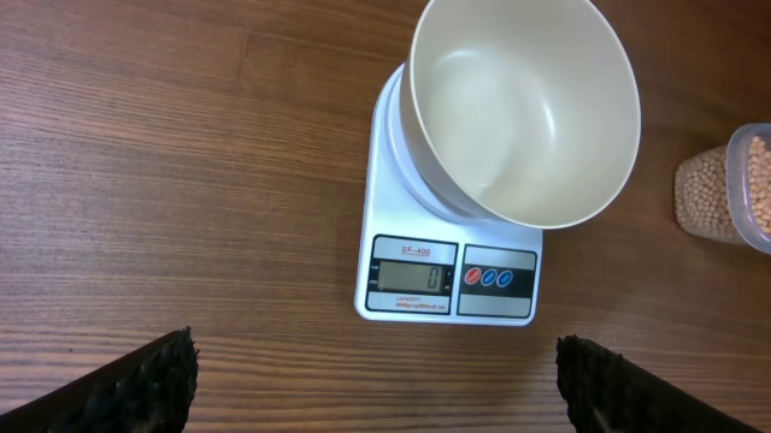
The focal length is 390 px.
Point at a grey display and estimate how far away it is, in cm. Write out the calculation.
Location: (402, 276)
Edges: (380, 275), (443, 279)
Apparent span = √((443 − 380)² + (279 − 275)²) = 63 px
True span ≈ 4.9 cm
Depth = focal length × true span ÷ apparent span = 390 × 4.9 ÷ 63 = 30.3 cm
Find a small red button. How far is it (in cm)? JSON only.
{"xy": [475, 272], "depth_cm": 30.3}
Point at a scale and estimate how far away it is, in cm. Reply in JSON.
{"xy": [448, 262], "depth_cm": 29.6}
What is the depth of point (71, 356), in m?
0.23
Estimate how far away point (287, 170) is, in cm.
28.8
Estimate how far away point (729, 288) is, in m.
0.42
